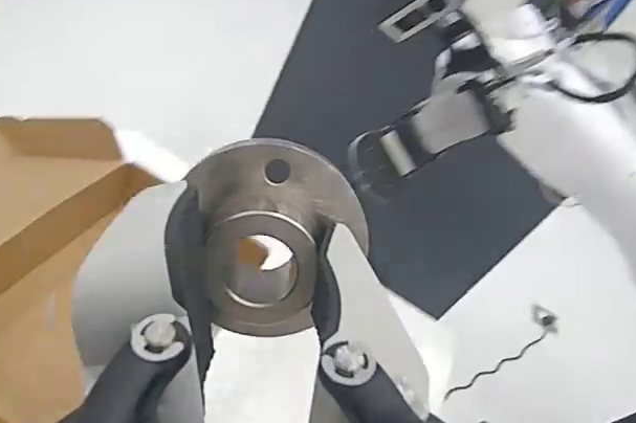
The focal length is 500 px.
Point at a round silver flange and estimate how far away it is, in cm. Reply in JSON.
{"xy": [256, 190], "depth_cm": 13.4}
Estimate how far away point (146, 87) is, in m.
2.176
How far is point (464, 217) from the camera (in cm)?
126.6
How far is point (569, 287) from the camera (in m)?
2.311
